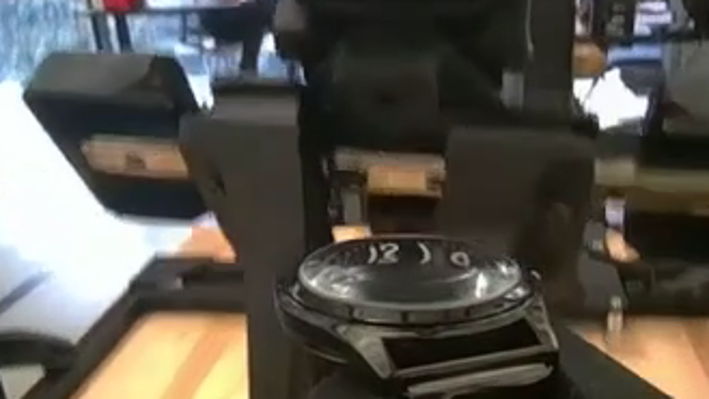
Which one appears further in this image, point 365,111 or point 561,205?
point 365,111

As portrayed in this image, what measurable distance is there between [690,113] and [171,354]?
1.688 ft

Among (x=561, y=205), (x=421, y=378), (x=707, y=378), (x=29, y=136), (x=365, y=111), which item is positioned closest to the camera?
(x=421, y=378)

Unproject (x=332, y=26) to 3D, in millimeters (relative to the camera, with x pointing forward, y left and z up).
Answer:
(162, 5, 39)

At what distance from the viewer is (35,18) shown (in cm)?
491.0

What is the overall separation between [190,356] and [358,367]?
526mm

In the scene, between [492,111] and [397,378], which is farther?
[492,111]

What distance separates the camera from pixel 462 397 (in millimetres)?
76

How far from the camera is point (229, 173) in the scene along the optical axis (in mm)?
152

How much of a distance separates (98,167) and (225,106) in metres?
0.052

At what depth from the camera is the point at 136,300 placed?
645mm

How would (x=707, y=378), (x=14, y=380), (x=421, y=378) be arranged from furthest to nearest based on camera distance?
(x=14, y=380) > (x=707, y=378) > (x=421, y=378)

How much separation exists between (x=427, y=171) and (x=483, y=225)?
1.05 inches

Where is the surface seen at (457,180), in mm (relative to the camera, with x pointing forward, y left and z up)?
(143, -21, 4)

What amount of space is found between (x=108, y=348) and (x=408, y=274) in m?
0.554

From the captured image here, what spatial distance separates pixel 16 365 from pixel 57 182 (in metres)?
3.664

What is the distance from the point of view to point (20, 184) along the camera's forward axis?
3948mm

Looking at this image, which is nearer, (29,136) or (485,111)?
(485,111)

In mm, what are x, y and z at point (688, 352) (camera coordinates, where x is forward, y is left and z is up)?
(513, -256, -117)

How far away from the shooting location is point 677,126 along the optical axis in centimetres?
14.3

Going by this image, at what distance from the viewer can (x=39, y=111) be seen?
0.175 meters

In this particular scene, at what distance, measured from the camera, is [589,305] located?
0.559 meters

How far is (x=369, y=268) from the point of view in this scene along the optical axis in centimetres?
9.5
